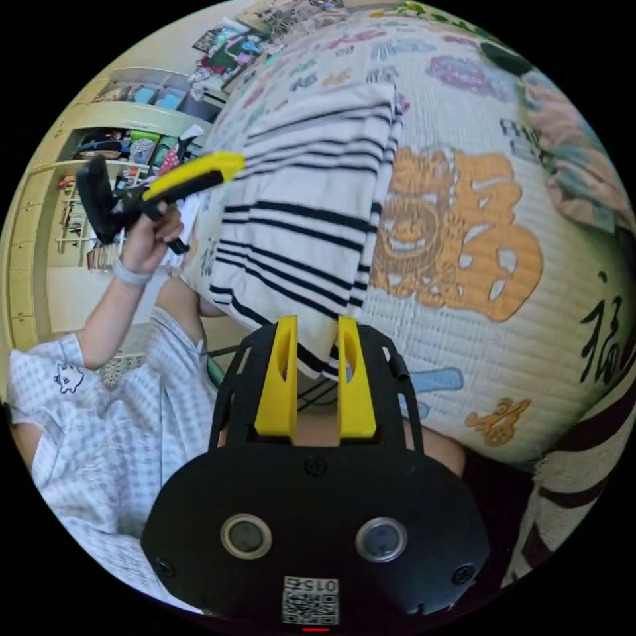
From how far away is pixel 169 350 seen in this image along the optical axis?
0.388 m

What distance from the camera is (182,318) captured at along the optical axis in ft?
1.540

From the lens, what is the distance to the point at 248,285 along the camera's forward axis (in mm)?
274

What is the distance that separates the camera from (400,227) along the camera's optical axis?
142 millimetres

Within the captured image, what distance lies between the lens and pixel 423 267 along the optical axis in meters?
0.135

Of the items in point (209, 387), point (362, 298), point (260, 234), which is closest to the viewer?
point (362, 298)

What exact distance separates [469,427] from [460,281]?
0.408 ft

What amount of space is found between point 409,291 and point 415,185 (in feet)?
0.331

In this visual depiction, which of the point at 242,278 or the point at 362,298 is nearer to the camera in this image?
the point at 362,298

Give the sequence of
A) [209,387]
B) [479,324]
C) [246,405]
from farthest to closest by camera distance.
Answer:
1. [209,387]
2. [479,324]
3. [246,405]

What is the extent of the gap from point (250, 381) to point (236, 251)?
284 millimetres

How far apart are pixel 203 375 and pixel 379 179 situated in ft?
1.588

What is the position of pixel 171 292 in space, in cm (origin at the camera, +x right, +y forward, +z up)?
(-48.2, 49.3, 10.3)

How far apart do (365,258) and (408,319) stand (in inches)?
2.64

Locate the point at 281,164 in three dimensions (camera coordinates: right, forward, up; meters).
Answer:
(-0.056, 0.216, 0.238)

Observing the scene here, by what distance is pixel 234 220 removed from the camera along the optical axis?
0.291 m

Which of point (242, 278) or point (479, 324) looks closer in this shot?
point (479, 324)

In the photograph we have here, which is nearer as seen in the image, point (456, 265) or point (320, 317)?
point (456, 265)

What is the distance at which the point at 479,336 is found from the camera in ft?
0.362

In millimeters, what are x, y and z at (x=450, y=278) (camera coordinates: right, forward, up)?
(103, 123, 36)

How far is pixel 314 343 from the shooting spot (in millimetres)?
200

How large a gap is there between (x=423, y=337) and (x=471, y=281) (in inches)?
2.36

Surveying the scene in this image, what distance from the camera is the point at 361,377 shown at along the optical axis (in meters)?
0.078
